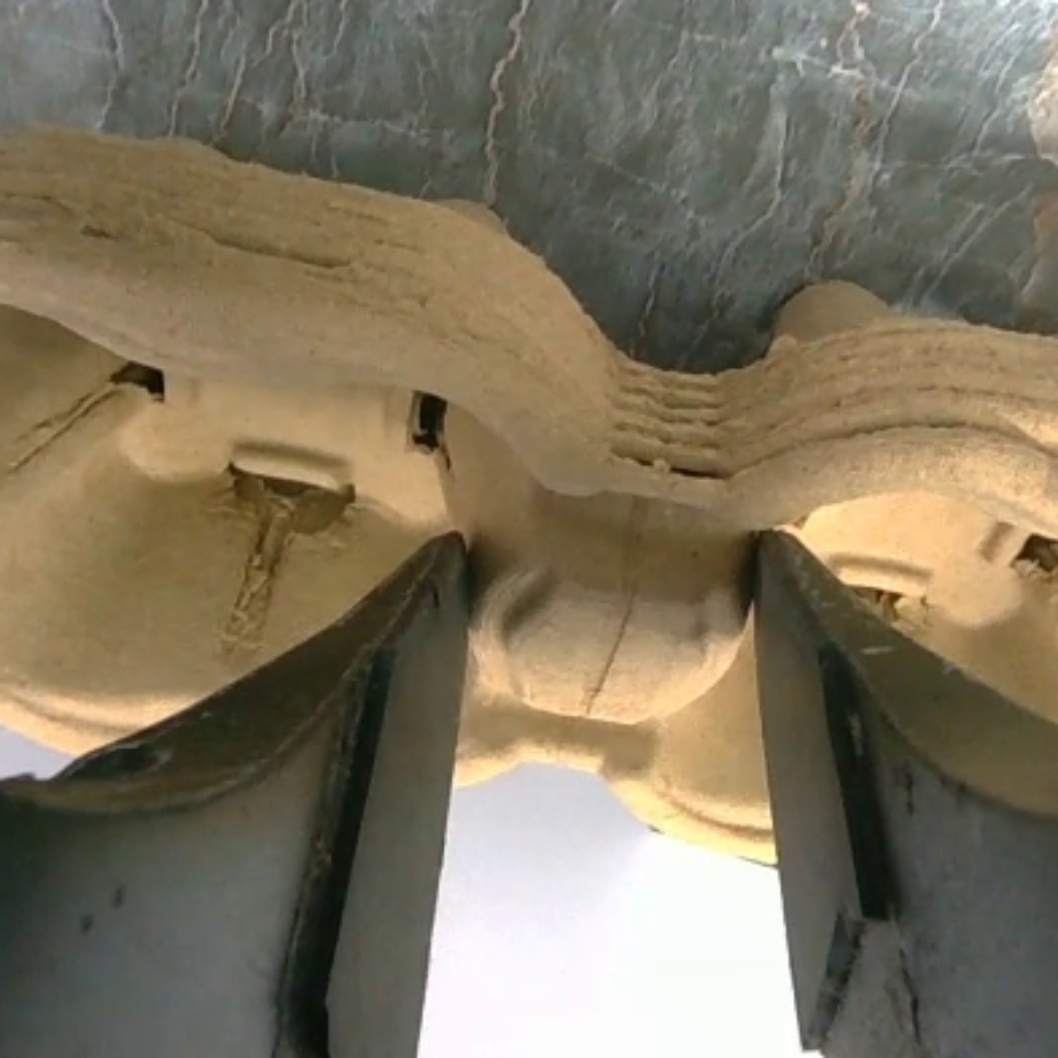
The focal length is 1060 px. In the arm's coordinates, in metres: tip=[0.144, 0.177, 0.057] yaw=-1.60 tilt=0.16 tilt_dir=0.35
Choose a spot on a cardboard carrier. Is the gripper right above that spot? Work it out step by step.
Cardboard carrier: at (152, 442)
Going straight down, the gripper lands at: (614, 550)
Error right in the picture ≈ -0.076 m
Error up in the picture ≈ -0.003 m
Picture right, in the arm's axes = (cos(yaw), sin(yaw)) = (cos(-1.60), sin(-1.60)) = (-0.029, -1.000)
Picture up, in the arm's axes = (-sin(yaw), cos(yaw)) = (1.000, -0.029)
Move = error right × picture right + error up × picture up = -0.076 × (-0.029, -1.000) + (-0.003) × (1.000, -0.029) = (-0.001, 0.076) m
Target = tip + move = (0.144, 0.177) + (-0.001, 0.076) = (0.143, 0.253) m
Length of the move = √((-0.001)² + 0.076²) = 0.076 m
Lined up (within 0.02 m)? 0.076 ≥ 0.02, so no
